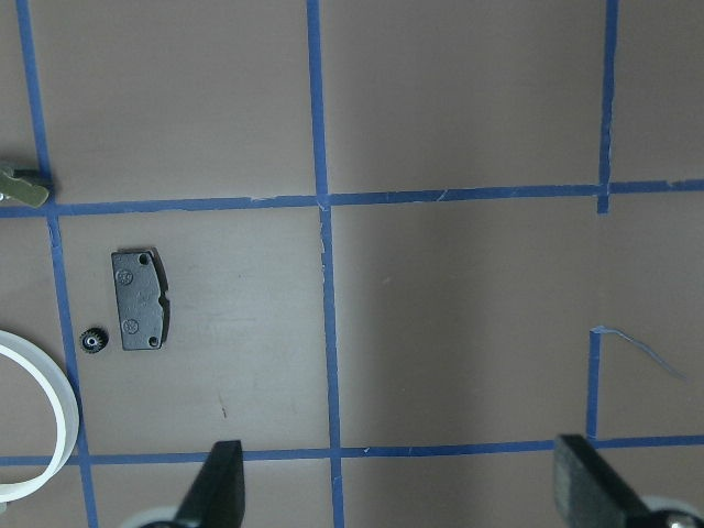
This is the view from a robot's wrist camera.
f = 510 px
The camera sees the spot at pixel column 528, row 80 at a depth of 42.5 cm.
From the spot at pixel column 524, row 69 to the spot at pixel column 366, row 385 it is 30.7 cm.
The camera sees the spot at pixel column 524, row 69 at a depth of 42.4 cm.
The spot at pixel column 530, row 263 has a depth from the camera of 45.2 cm.
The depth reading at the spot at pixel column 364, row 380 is 47.2 cm.
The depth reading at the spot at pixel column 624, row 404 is 47.4 cm.
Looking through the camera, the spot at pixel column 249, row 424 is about 48.0 cm away.
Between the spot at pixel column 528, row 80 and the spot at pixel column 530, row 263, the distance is 15.5 cm.
